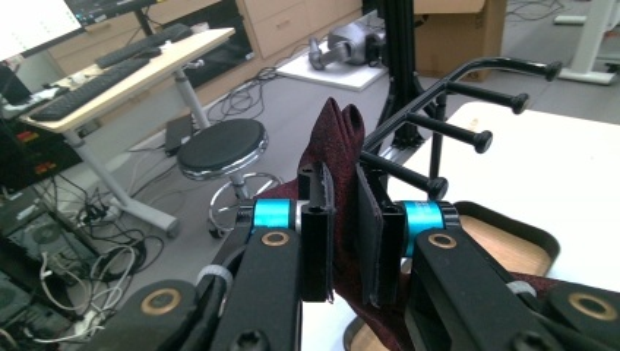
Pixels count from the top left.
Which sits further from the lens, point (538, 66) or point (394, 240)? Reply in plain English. Depth comparison of point (394, 240) and point (538, 66): the farther is point (538, 66).
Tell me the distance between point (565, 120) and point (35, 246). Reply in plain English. The actual distance between point (565, 120) and point (35, 246) is close to 159.9 cm.
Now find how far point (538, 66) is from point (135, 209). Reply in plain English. The direct distance between point (135, 209) and point (538, 66) works out to 164.3 cm.
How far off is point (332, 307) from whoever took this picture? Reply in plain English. The camera depth at point (332, 307) is 31.4 cm.
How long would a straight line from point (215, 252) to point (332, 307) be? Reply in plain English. The distance of point (215, 252) from point (332, 307) is about 104.7 cm.
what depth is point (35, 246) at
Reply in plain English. Along the camera's viewing axis, point (35, 246) is 116.8 cm out.
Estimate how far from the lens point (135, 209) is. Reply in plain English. In camera coordinates, point (135, 209) has a depth of 150.2 cm.
